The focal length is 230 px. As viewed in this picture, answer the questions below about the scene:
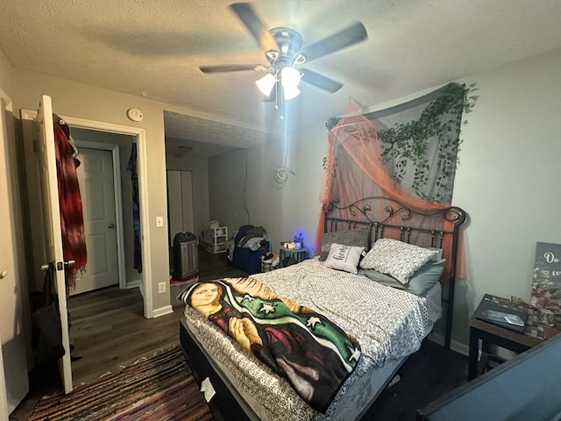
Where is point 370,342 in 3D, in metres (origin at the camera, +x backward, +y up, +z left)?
(-1.25, -0.72, -0.49)

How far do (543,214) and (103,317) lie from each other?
4171mm

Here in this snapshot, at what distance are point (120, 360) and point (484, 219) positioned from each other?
10.7 feet

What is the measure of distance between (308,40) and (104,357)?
9.74ft

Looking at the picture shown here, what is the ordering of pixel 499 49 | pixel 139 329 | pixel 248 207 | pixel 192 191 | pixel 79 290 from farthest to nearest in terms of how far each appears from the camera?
pixel 192 191, pixel 248 207, pixel 79 290, pixel 139 329, pixel 499 49

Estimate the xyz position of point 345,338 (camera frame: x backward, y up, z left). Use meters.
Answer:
(-1.17, -0.66, -0.33)

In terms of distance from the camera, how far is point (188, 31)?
1.42 meters

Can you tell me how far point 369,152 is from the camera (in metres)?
2.40

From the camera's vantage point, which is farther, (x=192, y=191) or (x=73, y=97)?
(x=192, y=191)

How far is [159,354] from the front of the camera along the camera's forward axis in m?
2.00

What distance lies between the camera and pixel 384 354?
1.25 metres

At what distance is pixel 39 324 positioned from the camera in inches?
57.8

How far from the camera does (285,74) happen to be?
142 centimetres

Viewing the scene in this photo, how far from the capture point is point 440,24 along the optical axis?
1339 mm

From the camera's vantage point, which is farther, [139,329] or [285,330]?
[139,329]

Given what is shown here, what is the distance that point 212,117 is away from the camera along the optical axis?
291 cm

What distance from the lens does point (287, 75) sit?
4.68 feet

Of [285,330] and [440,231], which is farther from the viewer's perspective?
[440,231]

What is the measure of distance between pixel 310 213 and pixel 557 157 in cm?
230

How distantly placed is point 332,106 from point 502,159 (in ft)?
5.31

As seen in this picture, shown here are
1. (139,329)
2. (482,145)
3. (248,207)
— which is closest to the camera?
(482,145)

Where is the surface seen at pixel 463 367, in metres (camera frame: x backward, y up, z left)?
(-1.87, -1.29, -1.50)

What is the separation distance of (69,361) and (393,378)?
2279 mm
